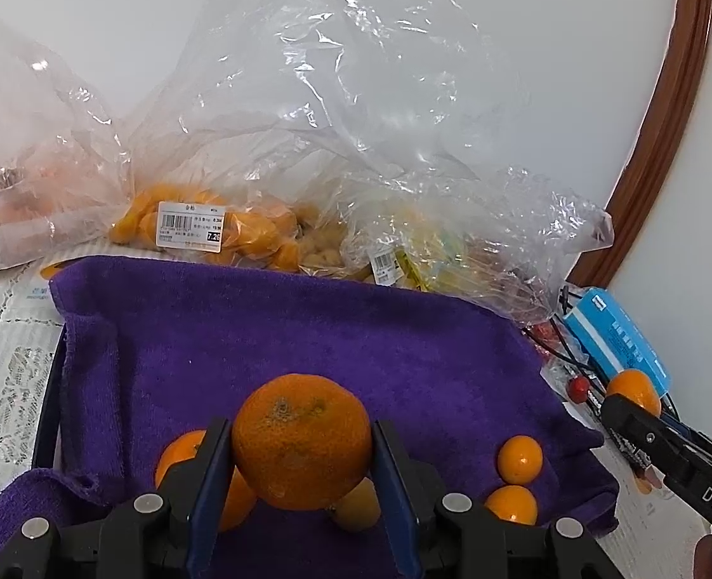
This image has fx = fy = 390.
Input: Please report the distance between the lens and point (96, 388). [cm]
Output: Somewhere near 15.2 centimeters.
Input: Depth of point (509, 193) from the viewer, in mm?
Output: I'd estimate 226 millimeters.
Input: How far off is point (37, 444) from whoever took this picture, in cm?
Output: Approximately 10.3 centimeters.
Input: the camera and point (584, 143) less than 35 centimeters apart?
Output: No
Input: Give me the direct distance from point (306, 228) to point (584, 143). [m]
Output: About 0.476 meters.
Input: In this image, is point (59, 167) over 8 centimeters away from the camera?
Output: Yes
